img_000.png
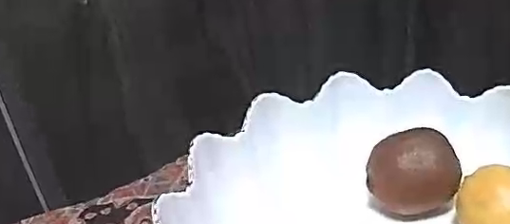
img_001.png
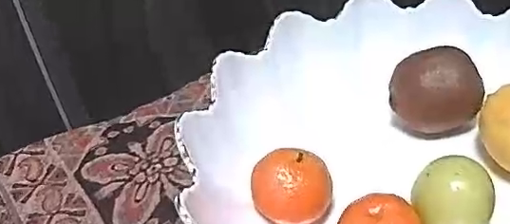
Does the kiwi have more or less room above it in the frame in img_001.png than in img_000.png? less
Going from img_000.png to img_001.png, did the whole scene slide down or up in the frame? up
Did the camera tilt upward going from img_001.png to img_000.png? yes
